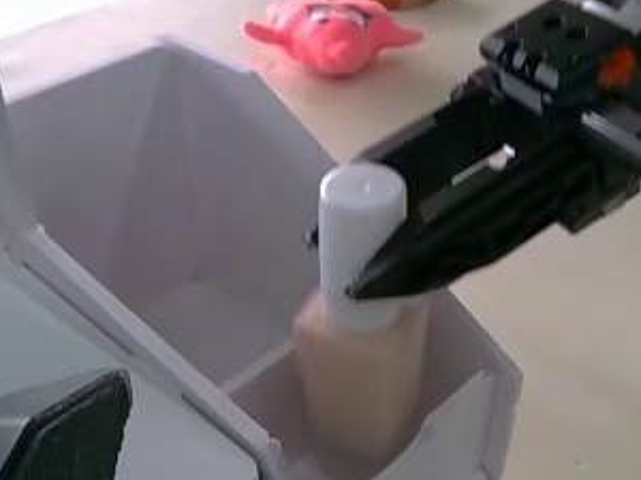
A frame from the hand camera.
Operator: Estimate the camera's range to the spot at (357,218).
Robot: Approximately 9.3 inches.
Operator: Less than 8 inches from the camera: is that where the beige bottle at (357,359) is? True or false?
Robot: false
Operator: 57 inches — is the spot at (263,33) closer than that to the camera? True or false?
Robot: true
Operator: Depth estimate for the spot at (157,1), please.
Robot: Approximately 28.6 inches.
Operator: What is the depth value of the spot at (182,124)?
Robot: Close to 13.6 inches.
